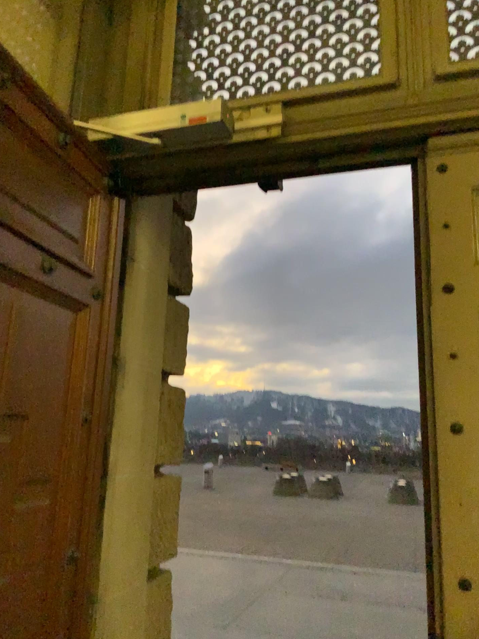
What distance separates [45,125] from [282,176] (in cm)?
105

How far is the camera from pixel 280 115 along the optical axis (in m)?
2.35

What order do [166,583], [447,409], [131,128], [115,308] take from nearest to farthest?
1. [447,409]
2. [131,128]
3. [115,308]
4. [166,583]

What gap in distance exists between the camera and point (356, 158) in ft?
7.48

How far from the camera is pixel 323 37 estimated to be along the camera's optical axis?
2.49 m

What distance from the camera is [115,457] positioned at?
2.43m

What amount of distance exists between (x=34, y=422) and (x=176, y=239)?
5.34 ft

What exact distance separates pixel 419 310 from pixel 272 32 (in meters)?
1.55

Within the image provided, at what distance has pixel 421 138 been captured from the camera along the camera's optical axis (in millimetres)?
2179

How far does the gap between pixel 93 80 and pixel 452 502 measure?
2451mm

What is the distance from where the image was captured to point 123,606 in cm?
246

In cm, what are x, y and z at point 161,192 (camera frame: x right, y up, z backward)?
(-39, 64, -270)

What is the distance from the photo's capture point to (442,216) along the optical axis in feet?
6.94

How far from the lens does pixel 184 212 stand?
128 inches

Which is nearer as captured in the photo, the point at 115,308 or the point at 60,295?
the point at 60,295

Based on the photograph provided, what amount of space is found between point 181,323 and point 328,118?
1.51 meters

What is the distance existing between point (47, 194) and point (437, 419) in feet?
5.37

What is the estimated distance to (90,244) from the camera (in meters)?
2.26

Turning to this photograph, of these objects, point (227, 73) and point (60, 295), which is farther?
point (227, 73)

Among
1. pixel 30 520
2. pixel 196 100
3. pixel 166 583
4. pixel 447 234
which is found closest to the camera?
pixel 30 520

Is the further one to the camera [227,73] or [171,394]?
[171,394]

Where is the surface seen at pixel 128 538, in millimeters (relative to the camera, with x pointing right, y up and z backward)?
(-520, -1024, -2528)

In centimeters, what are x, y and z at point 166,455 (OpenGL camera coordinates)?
(-40, -75, -298)
